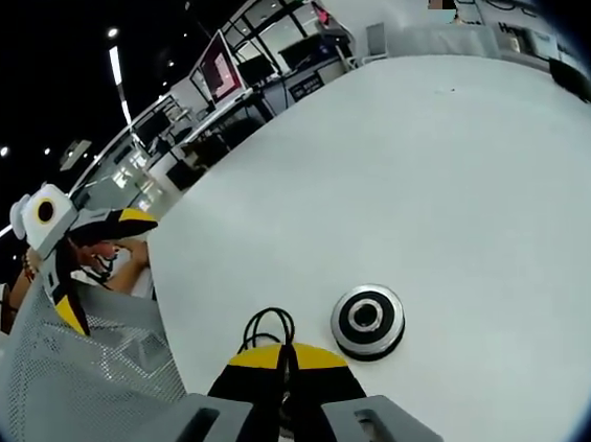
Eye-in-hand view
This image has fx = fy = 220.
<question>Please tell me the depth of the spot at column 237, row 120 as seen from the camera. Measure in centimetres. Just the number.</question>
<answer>225.0</answer>
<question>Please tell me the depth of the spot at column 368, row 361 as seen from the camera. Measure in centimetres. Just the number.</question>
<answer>10.7</answer>
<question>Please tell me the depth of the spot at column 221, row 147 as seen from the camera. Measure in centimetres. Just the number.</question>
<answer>295.0</answer>
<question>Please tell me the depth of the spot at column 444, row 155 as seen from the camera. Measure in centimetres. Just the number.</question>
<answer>19.4</answer>
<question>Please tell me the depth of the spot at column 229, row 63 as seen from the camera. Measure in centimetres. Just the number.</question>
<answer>52.0</answer>
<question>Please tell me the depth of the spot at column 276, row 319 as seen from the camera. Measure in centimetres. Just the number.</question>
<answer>15.6</answer>
